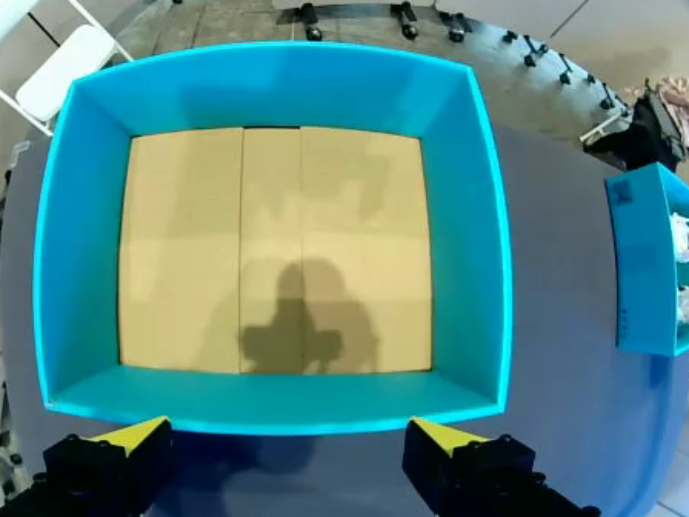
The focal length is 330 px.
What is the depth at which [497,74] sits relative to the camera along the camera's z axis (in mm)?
1445

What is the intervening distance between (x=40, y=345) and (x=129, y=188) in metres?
0.215

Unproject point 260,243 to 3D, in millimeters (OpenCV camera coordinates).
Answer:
(-87, -16, 333)

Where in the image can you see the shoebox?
(655,270)

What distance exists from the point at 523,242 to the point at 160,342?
1.532 feet

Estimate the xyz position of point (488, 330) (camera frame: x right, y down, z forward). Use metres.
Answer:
(0.120, 0.055, 0.246)

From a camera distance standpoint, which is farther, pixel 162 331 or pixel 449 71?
pixel 162 331

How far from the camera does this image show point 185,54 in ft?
0.680

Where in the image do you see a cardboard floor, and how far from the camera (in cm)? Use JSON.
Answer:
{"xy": [271, 246], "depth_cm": 33.5}

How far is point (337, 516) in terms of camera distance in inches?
12.26

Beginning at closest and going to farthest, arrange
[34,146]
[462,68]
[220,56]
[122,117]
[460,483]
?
[460,483]
[220,56]
[462,68]
[122,117]
[34,146]

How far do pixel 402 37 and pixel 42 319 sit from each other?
1.757 m

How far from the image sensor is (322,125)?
357 mm

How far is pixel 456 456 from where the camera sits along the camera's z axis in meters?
0.069

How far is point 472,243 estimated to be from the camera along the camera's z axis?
27.5 cm

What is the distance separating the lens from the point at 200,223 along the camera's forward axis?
0.324 m

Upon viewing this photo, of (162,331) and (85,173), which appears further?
(162,331)

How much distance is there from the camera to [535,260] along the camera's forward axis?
15.69 inches

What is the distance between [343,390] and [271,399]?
0.067 meters
